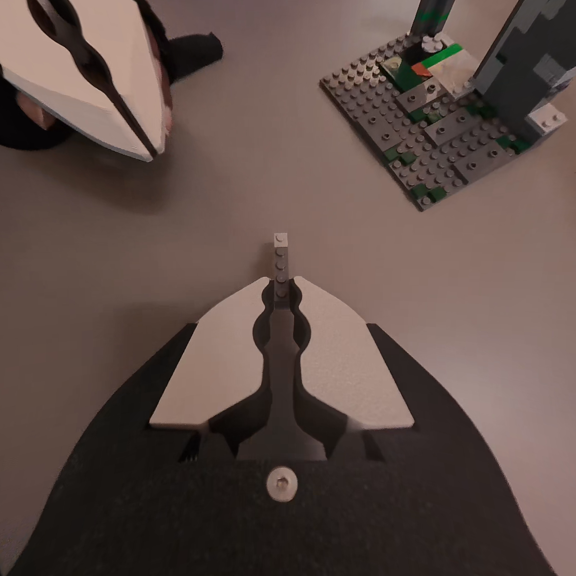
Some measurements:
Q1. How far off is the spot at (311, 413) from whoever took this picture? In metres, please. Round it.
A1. 0.07m

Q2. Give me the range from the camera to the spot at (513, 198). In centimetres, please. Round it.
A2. 18cm

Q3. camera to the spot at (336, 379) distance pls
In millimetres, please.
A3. 74mm

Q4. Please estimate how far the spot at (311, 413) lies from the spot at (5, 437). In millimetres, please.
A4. 209mm

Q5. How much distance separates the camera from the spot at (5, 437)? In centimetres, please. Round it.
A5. 16cm

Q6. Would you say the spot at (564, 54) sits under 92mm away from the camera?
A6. no

